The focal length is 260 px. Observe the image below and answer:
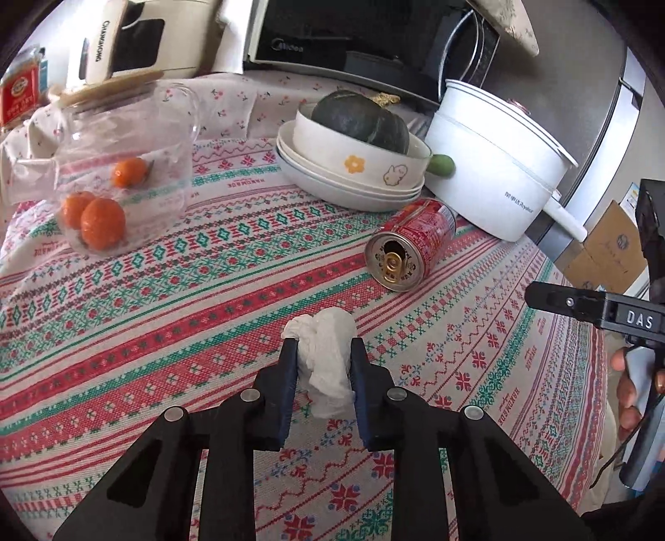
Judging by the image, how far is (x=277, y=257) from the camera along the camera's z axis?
7.22 inches

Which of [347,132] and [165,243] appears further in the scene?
[347,132]

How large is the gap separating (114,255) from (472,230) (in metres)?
0.398

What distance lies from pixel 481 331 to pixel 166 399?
0.228 m

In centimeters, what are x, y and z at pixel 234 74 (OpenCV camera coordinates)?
(-11.8, -26.6, 23.4)

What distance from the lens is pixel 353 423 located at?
120 mm

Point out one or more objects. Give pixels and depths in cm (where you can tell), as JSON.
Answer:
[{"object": "microwave", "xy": [353, 42]}, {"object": "dark green squash", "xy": [357, 121], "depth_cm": 18.1}, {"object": "crumpled white tissue", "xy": [328, 357], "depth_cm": 11.2}, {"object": "patterned tablecloth", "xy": [166, 291], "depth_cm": 14.0}, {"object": "white electric pot", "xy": [491, 166], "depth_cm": 23.8}, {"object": "red drink can", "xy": [410, 247], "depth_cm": 16.1}]

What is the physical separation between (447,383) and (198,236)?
209 millimetres

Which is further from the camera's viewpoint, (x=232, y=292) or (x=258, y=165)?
(x=258, y=165)

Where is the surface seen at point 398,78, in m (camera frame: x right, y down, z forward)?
(0.113, -0.312, 0.290)

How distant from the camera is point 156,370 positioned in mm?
108

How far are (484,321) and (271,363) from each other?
0.597 ft

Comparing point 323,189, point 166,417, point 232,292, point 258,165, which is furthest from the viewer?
point 258,165

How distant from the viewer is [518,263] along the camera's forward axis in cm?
29.4

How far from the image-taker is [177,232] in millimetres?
174

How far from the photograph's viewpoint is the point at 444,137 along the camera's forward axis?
0.272 meters

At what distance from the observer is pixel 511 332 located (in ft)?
0.639

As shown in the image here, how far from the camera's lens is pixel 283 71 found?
25.3 centimetres
